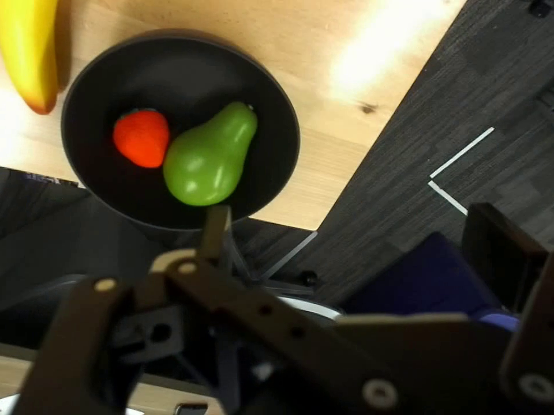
1. Along the viewing direction, how far away is the red strawberry @ <141, 138>? [mm]
364 millimeters
2. What depth would a depth sensor at the camera report for the black bowl @ <173, 66>? [mm]
353 millimeters
3. The green pear @ <209, 158> nearer to the lens than the surface at <504, 18>? Reply YES or NO.
YES
4. how far away is the surface at <465, 129> from the camera in this shot
[mm]
1323 millimeters
5. What distance separates the black bowl @ <173, 66> from the red strawberry @ <141, 138>? [mm]
67 millimeters
